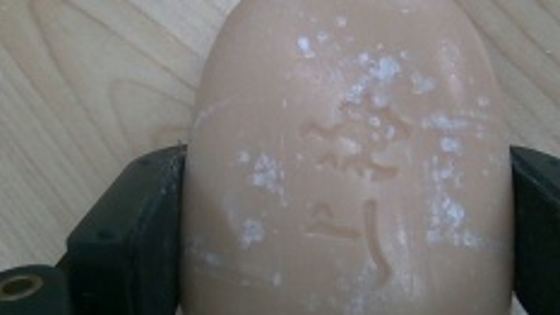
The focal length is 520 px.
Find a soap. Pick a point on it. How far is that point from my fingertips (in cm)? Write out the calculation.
Where the fingertips would meet: at (343, 186), depth ≈ 11.2 cm
Soap: at (347, 270), depth ≈ 6.7 cm
Ahead = object depth - fingertip depth = 6.7 - 11.2 = -4.5 cm
Right of the fingertips ≈ -0.3 cm
Down from the fingertips ≈ 0.8 cm
Total distance = sqrt(ahead^2 + right^2 + down^2) = sqrt((-4.5)^2 + (-0.3)^2 + 0.8^2) = 4.6 cm
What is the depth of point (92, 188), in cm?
11.0
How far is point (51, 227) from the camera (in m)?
0.11
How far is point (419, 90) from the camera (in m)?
0.07
